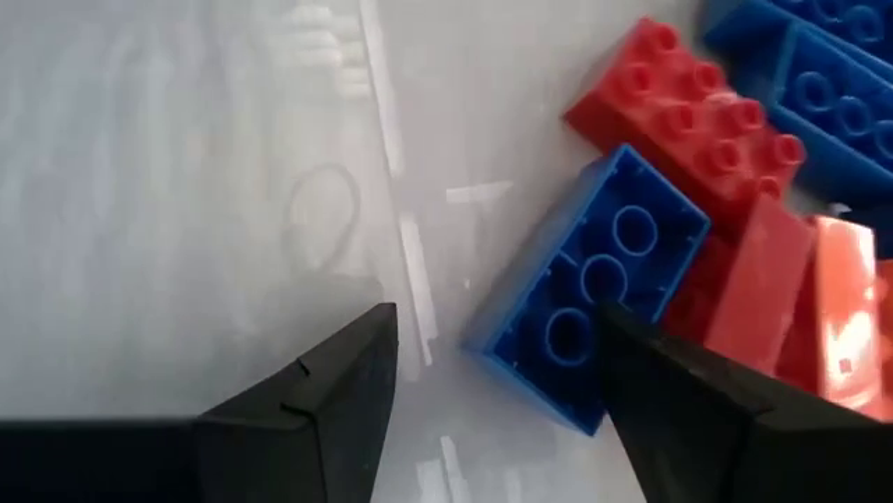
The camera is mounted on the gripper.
Relative to the orange block seen at (844, 302), where is the red block seen at (730, 309) along the camera's left/right, up/down and forward/back axes? (in inches)
left 1.4, down 0.0, back 0.4
If the robot moves its gripper to the left, does the gripper head toward the long blue block seen at (743, 21)?
nope
With respect to the red block seen at (730, 309), does the long blue block seen at (743, 21) appear down or up in the frame?
up
